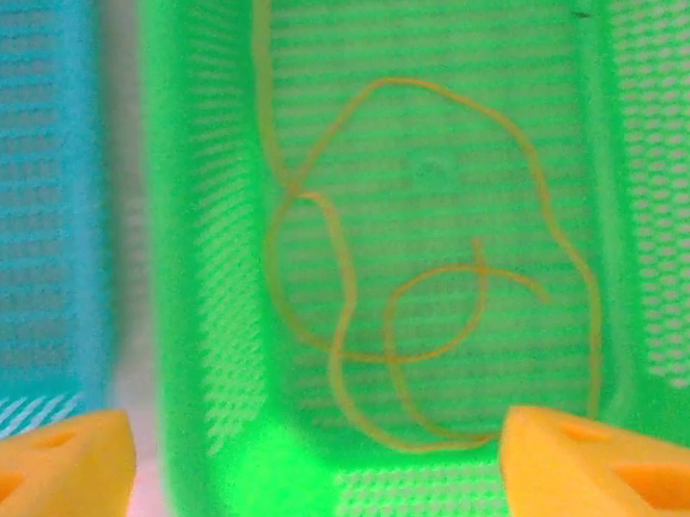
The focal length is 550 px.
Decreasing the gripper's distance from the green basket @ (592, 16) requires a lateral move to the right.
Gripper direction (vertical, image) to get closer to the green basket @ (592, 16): up.
